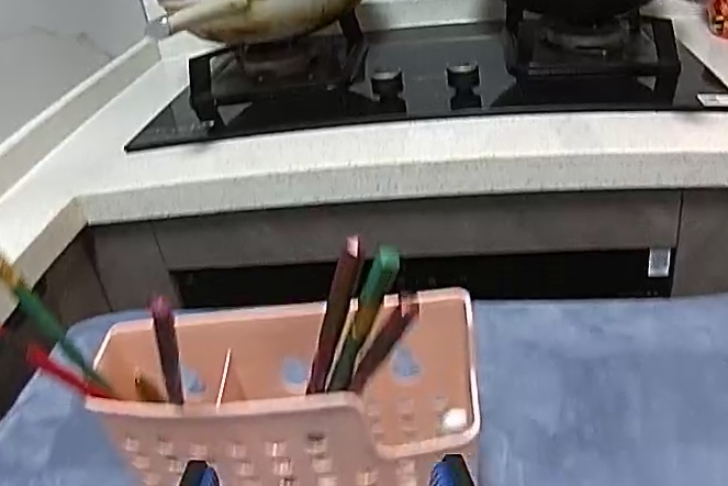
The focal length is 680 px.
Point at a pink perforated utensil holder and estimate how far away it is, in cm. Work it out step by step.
Pixel: (328, 474)
Edge pixels: (122, 458), (478, 423)
Apparent size = sqrt((478 - 122)^2 + (458 - 423)^2) = 358 px
True size: about 17.9 cm
Depth = focal length * true size / apparent size = 680 * 17.9 / 358 = 34.0 cm
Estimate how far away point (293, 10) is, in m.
0.80
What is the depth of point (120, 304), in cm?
85.8
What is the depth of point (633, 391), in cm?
43.7
